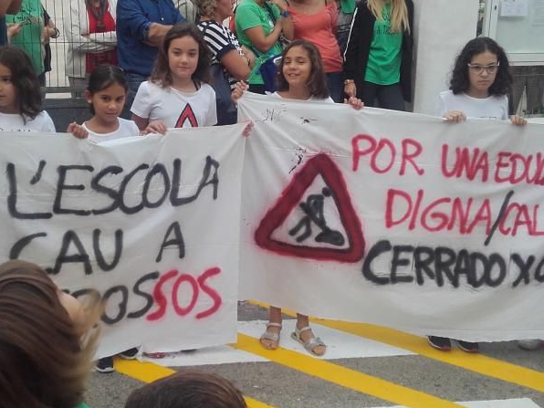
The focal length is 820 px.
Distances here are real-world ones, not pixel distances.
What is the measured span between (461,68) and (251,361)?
6.61 ft

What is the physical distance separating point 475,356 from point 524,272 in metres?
0.52

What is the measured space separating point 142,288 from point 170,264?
180 millimetres

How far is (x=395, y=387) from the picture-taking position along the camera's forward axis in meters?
4.03

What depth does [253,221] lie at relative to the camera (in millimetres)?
4371

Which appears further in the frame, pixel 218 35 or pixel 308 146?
pixel 218 35

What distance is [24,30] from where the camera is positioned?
600 centimetres

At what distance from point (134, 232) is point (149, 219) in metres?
0.10

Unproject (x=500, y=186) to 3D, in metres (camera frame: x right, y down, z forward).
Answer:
(1.20, -0.09, 4.40)

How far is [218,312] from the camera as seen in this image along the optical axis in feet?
13.8

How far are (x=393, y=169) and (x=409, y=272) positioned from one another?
554 millimetres

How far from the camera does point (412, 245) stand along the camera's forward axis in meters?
4.40

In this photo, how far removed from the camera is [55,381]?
1.53m

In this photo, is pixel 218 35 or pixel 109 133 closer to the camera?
pixel 109 133

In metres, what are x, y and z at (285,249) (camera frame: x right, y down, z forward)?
(0.07, 0.24, 4.39)

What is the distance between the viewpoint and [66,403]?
1.58 meters

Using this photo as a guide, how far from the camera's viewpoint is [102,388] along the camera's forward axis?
12.6 ft

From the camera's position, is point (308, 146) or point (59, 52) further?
point (59, 52)

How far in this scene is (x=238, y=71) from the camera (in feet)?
17.2

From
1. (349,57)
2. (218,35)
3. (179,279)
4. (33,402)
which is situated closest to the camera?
(33,402)

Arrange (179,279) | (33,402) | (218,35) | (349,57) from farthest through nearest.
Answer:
1. (349,57)
2. (218,35)
3. (179,279)
4. (33,402)

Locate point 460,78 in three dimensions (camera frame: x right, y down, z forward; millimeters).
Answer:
(1062, -712, 4695)

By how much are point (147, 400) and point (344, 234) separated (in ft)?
9.55
